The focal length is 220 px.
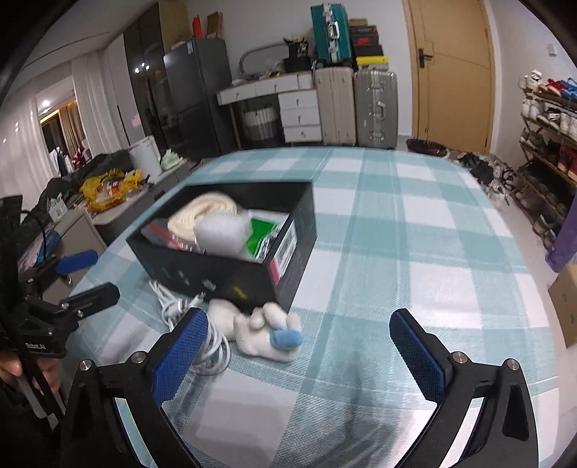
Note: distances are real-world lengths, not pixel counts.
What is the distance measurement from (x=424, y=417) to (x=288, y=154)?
1.814 feet

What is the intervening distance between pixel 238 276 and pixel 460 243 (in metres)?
0.255

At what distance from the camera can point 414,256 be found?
0.718 ft

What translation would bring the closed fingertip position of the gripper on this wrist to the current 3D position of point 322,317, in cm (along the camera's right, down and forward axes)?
(1.8, 2.1, 5.3)

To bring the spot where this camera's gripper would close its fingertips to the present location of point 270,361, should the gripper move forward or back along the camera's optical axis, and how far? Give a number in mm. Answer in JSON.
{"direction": "forward", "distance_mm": 27}

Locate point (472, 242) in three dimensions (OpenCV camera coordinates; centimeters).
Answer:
(22.1, -0.9, 22.0)

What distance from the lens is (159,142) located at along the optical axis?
2296mm

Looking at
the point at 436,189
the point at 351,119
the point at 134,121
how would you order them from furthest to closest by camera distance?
the point at 134,121 > the point at 351,119 > the point at 436,189

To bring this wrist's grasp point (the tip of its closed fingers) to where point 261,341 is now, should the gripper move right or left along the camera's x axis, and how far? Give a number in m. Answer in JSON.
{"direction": "left", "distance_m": 0.028}

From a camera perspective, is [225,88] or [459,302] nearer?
[459,302]

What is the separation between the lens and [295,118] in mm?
1677

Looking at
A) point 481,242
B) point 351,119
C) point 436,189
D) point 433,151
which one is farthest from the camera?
point 351,119

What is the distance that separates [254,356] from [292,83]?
1.951m

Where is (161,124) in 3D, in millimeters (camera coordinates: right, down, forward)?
(-1752, -1588, 2076)

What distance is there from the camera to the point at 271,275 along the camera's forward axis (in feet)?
0.470

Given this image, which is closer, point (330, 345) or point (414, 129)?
point (330, 345)

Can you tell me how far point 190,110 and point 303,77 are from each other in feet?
4.021

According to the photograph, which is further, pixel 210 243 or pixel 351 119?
pixel 351 119

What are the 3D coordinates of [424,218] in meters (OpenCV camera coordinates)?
(0.171, -0.042, 0.266)

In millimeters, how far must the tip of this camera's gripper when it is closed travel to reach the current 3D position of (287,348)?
32

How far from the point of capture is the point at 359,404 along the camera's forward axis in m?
0.123

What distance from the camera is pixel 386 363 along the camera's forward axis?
0.468 feet

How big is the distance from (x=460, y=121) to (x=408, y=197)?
2.205 metres

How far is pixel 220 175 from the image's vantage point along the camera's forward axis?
0.474 m

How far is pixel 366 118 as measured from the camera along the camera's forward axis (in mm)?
1474

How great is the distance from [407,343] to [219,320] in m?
0.137

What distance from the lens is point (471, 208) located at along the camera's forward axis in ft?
0.897
